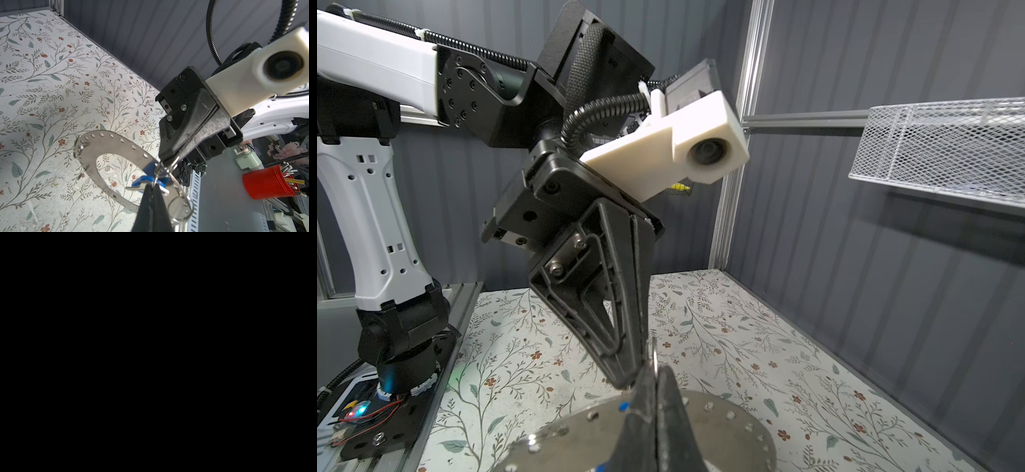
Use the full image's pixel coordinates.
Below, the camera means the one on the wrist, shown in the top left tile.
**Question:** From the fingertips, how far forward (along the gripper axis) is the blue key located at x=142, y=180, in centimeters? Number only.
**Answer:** 1.2

